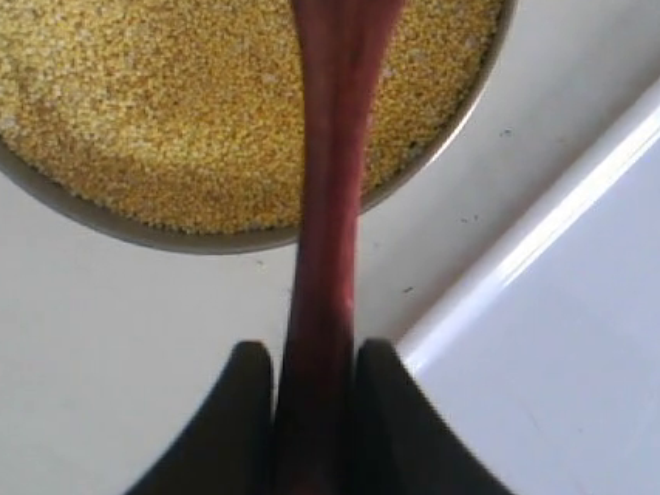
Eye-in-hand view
How far back from the spot at (x=34, y=183) is the spot at (x=538, y=330) along the optical axis (centimeters)?
9.3 cm
Find the depth of the spot at (x=61, y=477). Use centimeters.
30.1 cm
Which is farther out, the spot at (x=425, y=235) or the spot at (x=354, y=209)?
the spot at (x=425, y=235)
If I'm looking through this camera, how far away is the spot at (x=527, y=59) (centimeters)?
25.6 cm
Say how far the spot at (x=527, y=59) is from the spot at (x=354, y=209). Use centimeters.
17.1 cm
The spot at (x=425, y=235) and the spot at (x=61, y=477): distance (centimeters)?
16.9 cm
Depth to the spot at (x=498, y=90), please. Use centimeters.
25.9 cm
